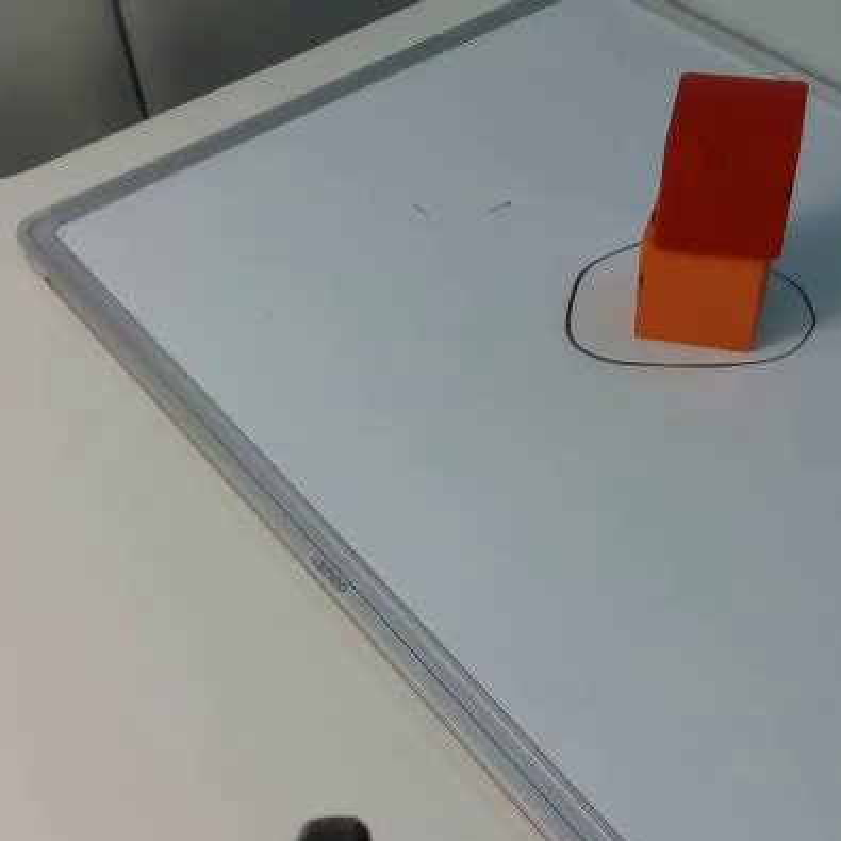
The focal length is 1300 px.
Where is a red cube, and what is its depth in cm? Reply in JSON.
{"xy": [729, 162], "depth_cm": 49.9}
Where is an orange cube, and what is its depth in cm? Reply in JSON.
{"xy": [701, 294], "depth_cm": 53.9}
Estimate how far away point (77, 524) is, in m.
0.53
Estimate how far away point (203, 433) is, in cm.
55.8
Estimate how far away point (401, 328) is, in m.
0.59
